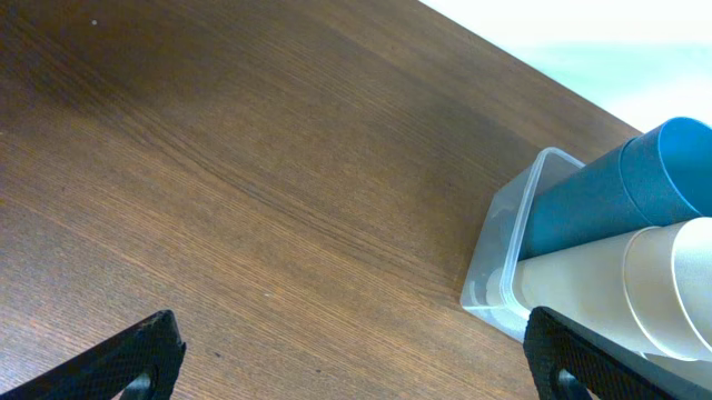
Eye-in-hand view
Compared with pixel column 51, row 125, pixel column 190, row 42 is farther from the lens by 3.0 inches.
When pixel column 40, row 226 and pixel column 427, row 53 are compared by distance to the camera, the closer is pixel column 40, row 226.
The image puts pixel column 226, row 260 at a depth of 13.6 inches.
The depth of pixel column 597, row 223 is 12.0 inches.
